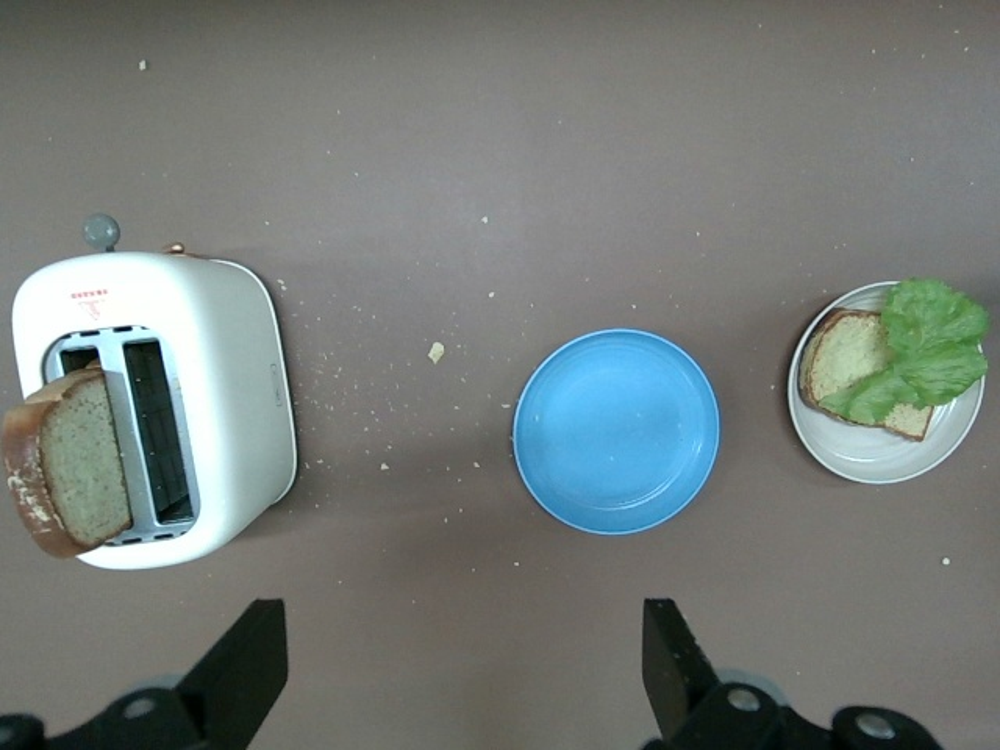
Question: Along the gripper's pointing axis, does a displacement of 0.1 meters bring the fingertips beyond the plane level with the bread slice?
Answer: no

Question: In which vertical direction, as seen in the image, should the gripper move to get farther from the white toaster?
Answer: down

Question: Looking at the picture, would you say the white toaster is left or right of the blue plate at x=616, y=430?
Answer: left

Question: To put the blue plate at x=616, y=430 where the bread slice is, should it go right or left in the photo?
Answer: left

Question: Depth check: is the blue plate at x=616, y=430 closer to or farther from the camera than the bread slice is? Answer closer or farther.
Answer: farther

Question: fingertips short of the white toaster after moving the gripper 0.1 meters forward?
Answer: yes

